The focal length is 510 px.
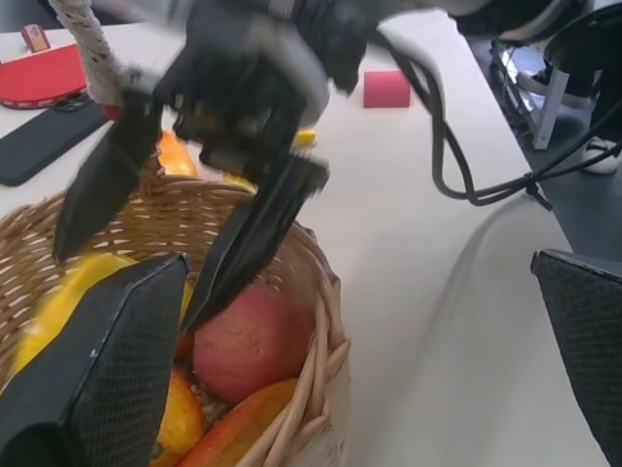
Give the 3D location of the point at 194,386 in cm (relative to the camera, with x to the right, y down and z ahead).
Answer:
(-6.1, 8.0, 26.4)

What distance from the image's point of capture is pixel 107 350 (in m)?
0.064

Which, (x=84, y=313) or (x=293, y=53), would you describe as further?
(x=293, y=53)

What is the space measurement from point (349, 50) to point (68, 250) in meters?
0.147

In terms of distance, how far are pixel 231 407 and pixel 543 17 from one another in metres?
0.263

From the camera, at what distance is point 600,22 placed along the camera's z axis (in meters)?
0.284

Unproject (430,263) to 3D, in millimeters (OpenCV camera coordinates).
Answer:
(85, 22, 368)

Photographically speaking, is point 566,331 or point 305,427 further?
point 305,427

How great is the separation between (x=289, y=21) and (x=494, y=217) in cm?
27.4

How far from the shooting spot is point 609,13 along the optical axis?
0.279m

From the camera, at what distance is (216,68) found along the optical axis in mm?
170

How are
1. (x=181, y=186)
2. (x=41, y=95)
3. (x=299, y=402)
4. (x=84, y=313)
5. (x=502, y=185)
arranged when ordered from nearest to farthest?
(x=84, y=313), (x=299, y=402), (x=181, y=186), (x=502, y=185), (x=41, y=95)

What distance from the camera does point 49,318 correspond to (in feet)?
0.755

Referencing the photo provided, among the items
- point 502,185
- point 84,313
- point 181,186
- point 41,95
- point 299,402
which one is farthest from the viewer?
point 41,95

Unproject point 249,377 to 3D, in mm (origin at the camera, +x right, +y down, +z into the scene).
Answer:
(-28, 64, 226)

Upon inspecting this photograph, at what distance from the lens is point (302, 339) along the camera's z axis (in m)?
0.231

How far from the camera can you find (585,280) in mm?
86

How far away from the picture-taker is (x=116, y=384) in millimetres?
66

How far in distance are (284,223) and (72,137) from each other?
1.425 feet

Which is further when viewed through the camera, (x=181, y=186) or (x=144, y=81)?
(x=181, y=186)

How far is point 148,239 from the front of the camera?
1.009 feet

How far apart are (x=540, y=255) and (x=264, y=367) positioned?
0.487 ft

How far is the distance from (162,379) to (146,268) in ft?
0.062
